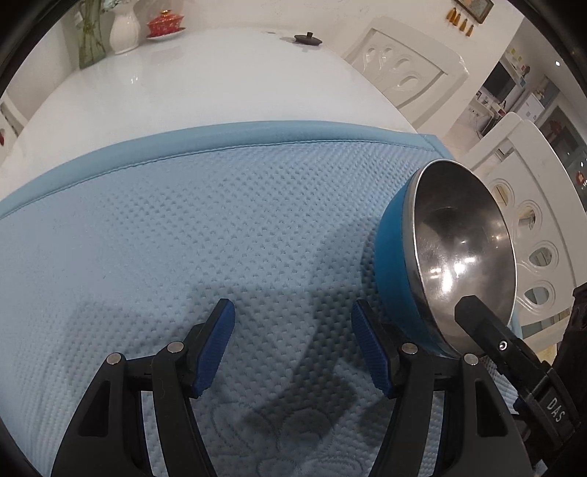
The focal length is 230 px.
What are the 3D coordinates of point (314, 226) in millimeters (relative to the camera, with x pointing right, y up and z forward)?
(14, 10, 143)

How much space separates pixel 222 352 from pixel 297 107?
253 millimetres

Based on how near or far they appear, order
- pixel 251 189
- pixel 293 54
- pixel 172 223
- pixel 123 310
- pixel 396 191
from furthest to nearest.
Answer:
1. pixel 293 54
2. pixel 396 191
3. pixel 251 189
4. pixel 172 223
5. pixel 123 310

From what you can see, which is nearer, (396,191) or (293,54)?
(396,191)

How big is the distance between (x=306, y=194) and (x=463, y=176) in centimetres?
11.4

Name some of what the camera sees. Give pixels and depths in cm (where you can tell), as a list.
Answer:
- blue bowl (458,256): 13.8 cm
- red lidded dish (164,26)
- light blue mat (183,239): 12.1 cm
- small black knob (307,36)
- white table (202,80): 22.9 cm

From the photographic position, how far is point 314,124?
18.4 centimetres

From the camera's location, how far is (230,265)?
12.1 centimetres

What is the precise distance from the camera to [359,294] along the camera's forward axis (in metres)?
0.131

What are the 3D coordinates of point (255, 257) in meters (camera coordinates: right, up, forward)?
(-0.021, -0.009, 0.127)

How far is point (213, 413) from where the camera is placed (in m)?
0.086

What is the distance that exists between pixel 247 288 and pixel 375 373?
7.8 centimetres

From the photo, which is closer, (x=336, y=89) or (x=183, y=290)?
(x=183, y=290)

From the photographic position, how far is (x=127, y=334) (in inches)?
3.56

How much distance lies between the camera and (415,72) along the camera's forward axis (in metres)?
0.329

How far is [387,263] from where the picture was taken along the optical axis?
0.330 feet

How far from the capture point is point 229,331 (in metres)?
0.099

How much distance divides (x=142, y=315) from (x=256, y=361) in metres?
0.068
